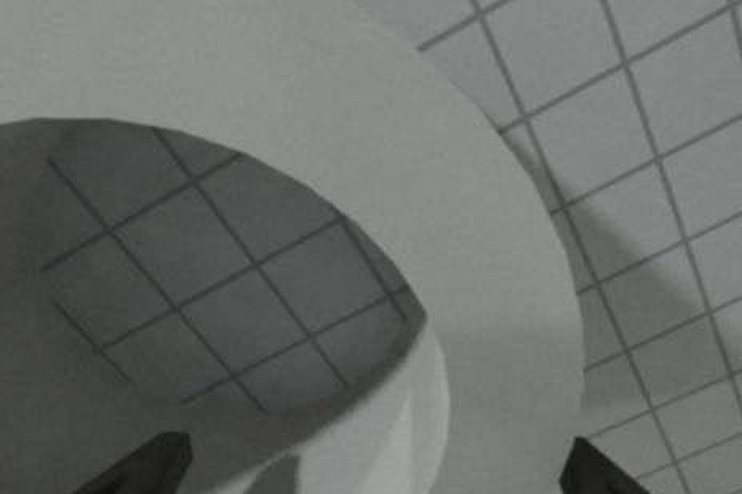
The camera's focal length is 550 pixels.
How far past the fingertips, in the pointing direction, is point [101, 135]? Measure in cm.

2.5cm

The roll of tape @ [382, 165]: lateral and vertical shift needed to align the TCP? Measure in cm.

right: 0.4cm and up: 5.4cm

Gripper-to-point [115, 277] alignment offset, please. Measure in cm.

left: 5.3cm and up: 2.1cm

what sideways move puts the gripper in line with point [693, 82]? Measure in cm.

right: 5.9cm

